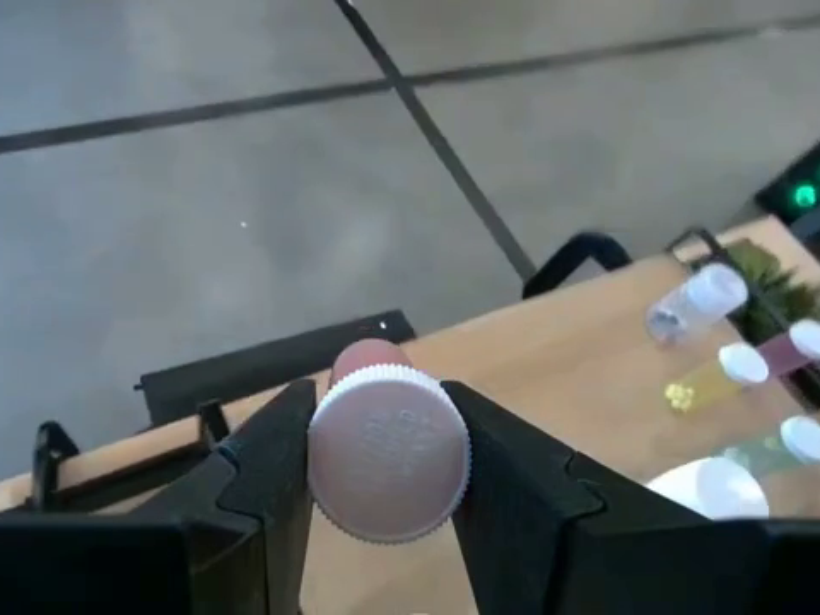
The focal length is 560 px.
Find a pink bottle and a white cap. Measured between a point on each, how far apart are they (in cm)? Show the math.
Pink bottle: pixel (800, 347), depth ≈ 35.6 cm
White cap: pixel (743, 364), depth ≈ 34.0 cm
Difference across the image ≈ 5.0 cm
Depth difference = 35.6 - 34.0 = 1.6 cm
Straight-line distance = √(difference across the image² + depth difference²) = √(5.0² + 1.6²) = 5.2 cm
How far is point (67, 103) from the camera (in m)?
1.743
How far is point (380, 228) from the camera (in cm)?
171.7
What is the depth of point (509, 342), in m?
0.388
